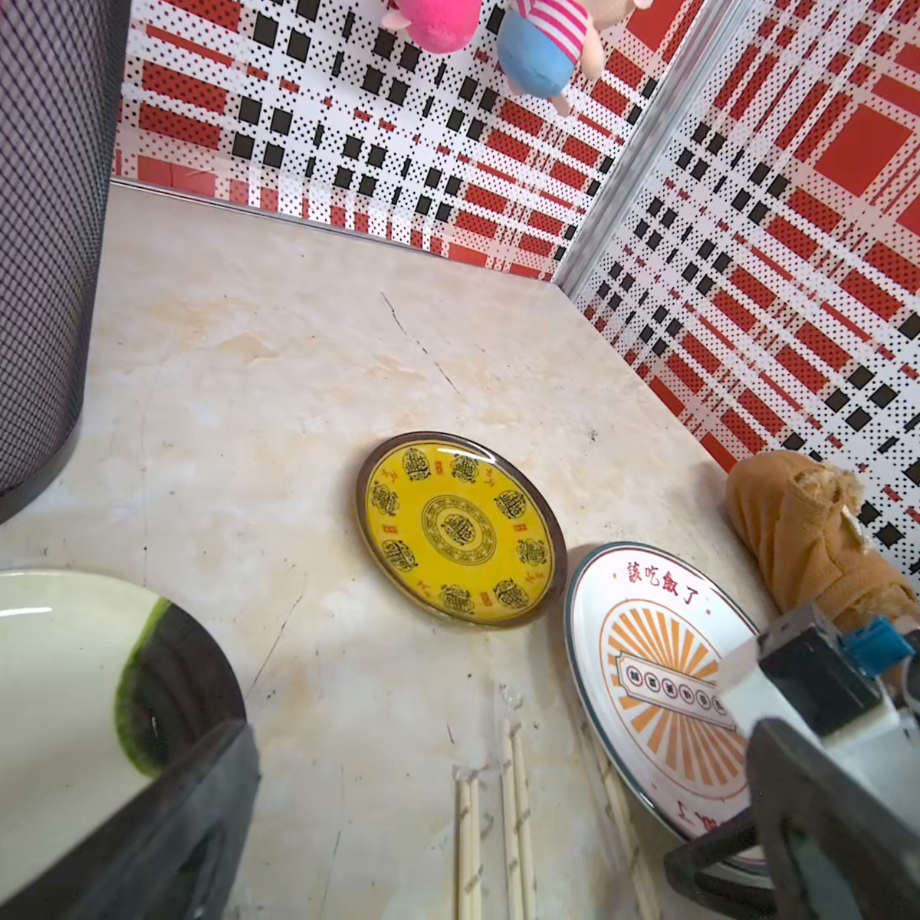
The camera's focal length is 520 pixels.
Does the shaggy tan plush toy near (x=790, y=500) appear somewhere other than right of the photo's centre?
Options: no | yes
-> no
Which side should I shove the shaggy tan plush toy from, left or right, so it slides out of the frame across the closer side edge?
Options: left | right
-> left
